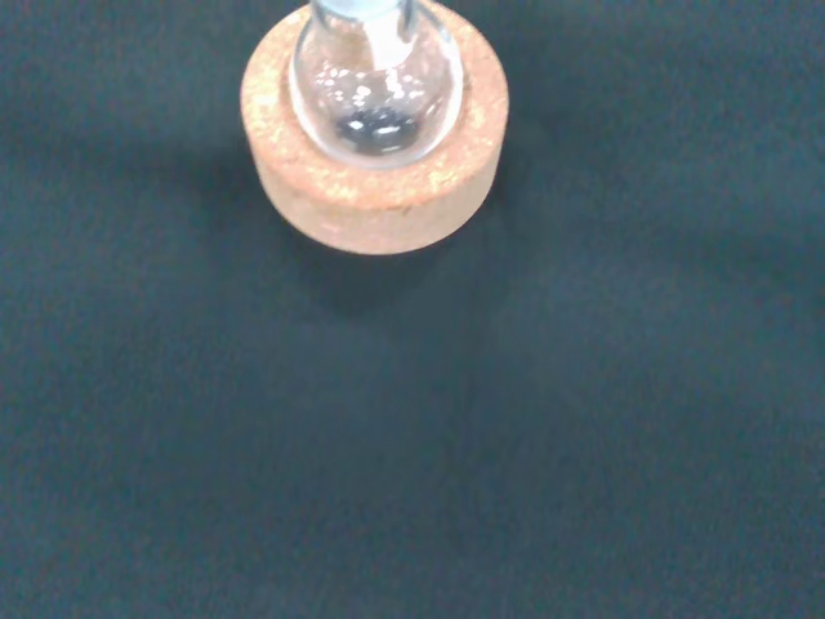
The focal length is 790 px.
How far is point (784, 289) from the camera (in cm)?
23.8
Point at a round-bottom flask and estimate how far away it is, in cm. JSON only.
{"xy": [377, 74], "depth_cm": 20.4}
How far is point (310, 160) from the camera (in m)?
0.21
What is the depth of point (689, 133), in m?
0.26
